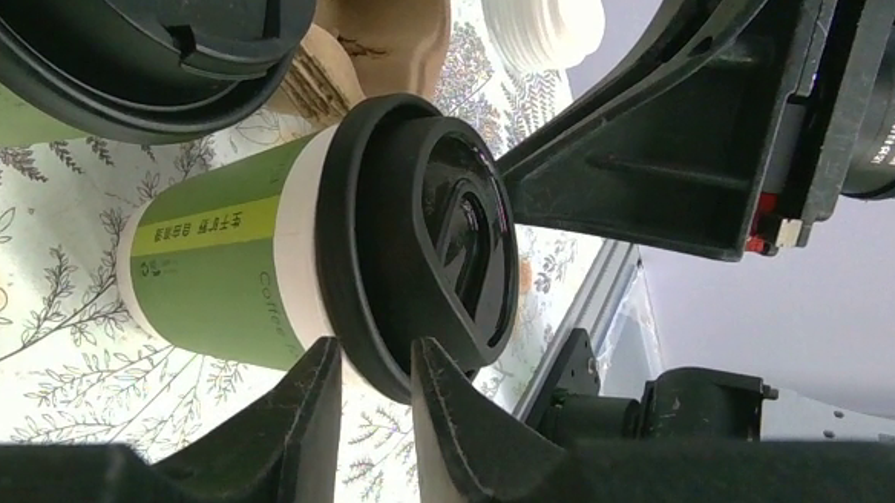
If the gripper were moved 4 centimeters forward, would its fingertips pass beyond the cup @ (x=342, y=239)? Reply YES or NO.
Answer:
YES
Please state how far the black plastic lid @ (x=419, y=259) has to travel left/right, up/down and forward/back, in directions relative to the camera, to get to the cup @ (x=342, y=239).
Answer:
1.8 centimeters left, 0.5 centimeters up, 0.2 centimeters back
